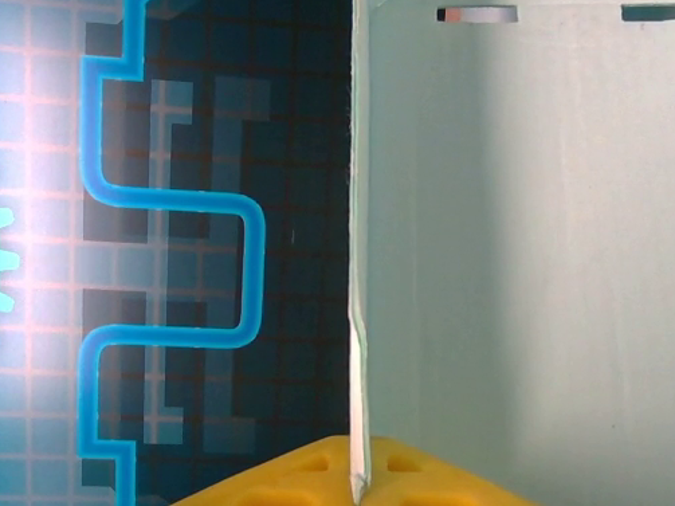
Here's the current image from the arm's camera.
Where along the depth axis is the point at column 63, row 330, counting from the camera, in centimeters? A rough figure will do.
44
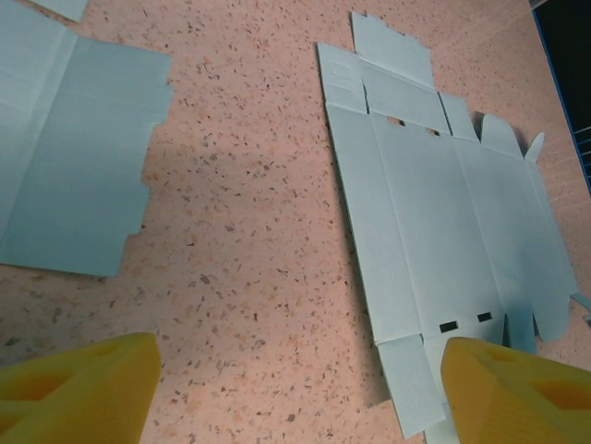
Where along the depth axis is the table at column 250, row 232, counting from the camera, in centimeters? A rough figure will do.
17
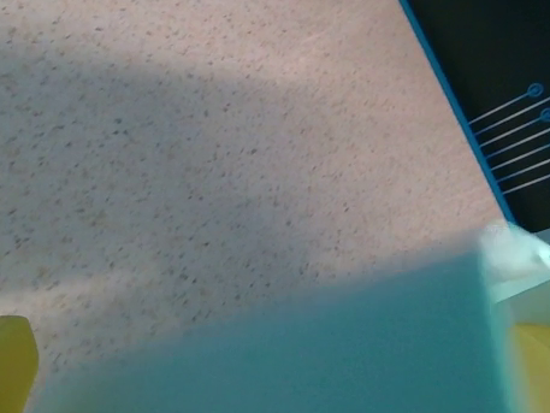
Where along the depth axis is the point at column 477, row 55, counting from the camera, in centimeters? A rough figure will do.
66
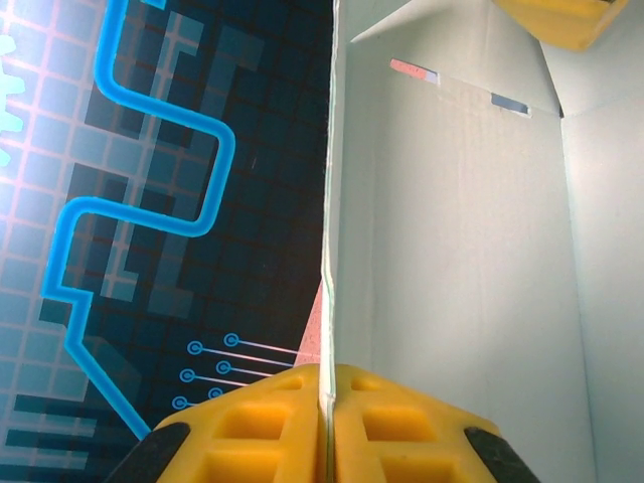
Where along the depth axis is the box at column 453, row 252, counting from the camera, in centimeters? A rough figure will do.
13
